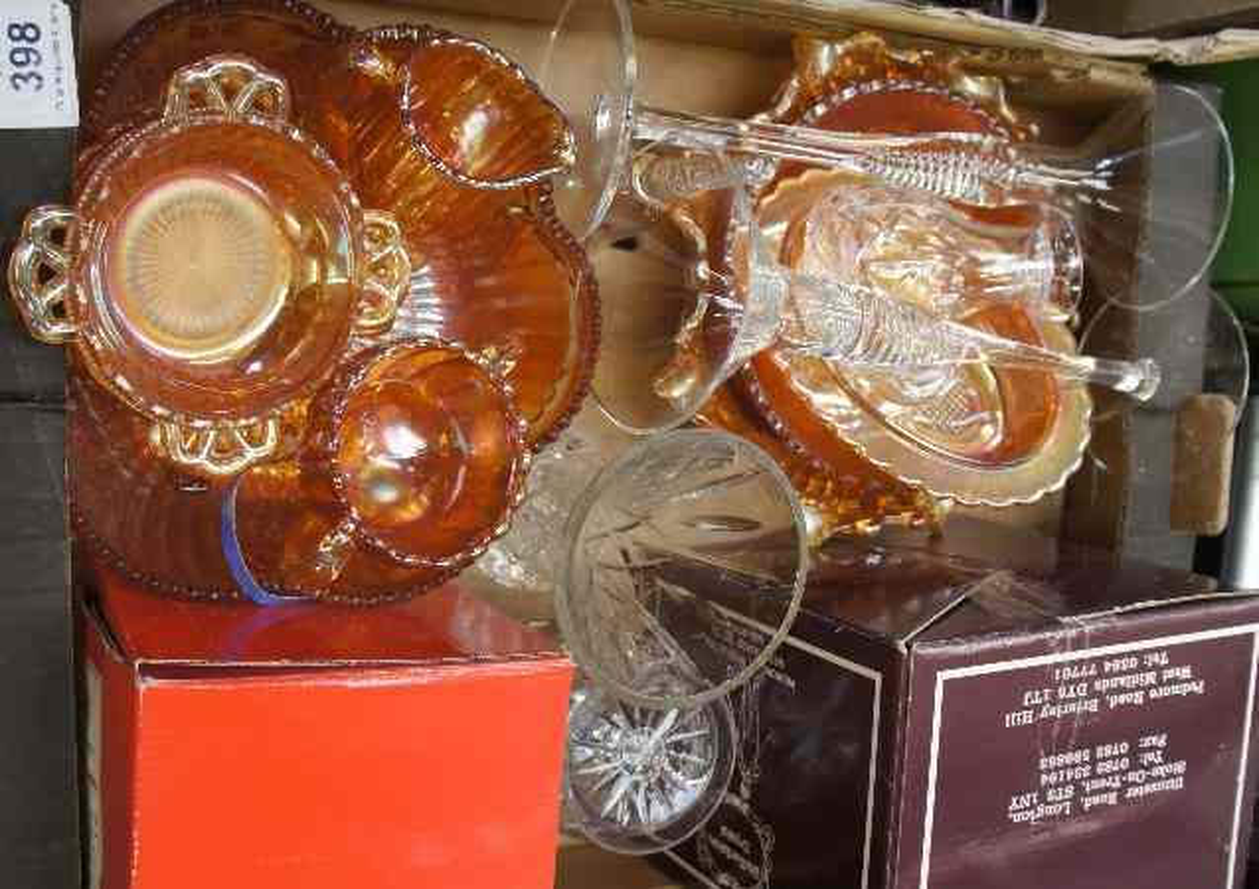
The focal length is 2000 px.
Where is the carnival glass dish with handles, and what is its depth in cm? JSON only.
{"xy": [212, 265], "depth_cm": 75.5}
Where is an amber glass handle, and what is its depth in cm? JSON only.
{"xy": [226, 89], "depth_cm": 74.0}
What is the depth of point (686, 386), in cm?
92.6
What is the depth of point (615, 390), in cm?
94.6
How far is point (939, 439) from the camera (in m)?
1.055
